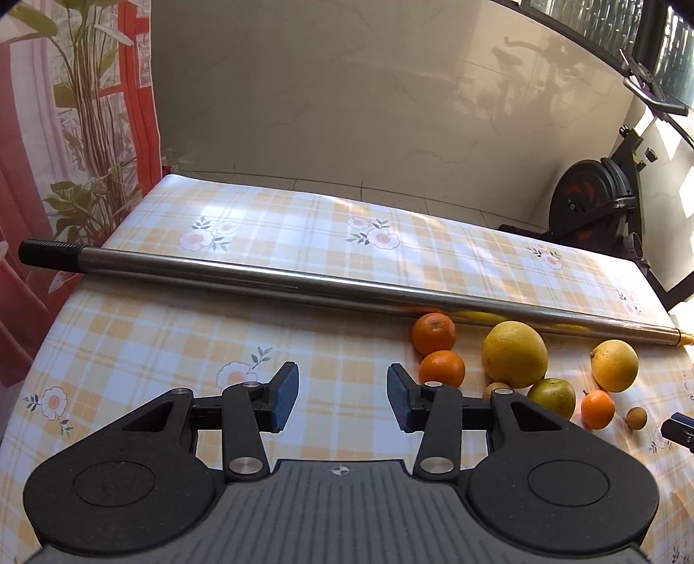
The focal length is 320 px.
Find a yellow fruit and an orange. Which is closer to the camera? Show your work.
Yellow fruit: at (514, 353), depth ~ 23.1 cm
Orange: at (434, 329), depth ~ 25.7 cm
Depths: 23.1 < 25.7
Answer: yellow fruit
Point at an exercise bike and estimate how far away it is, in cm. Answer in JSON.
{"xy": [596, 212], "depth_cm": 92.7}
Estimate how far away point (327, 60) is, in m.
1.018
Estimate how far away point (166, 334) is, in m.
0.247
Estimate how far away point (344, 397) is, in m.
0.237
